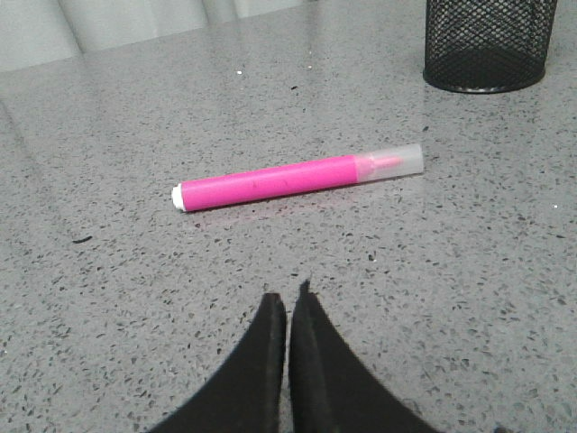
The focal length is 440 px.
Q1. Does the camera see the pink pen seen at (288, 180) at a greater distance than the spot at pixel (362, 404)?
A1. Yes

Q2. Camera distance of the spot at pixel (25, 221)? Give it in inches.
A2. 10.1

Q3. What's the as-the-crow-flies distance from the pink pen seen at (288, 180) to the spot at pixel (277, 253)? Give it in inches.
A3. 1.7

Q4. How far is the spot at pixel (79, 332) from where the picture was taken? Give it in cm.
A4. 18.1

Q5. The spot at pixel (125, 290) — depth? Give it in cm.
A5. 19.6

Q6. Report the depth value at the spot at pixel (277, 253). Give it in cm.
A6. 20.1

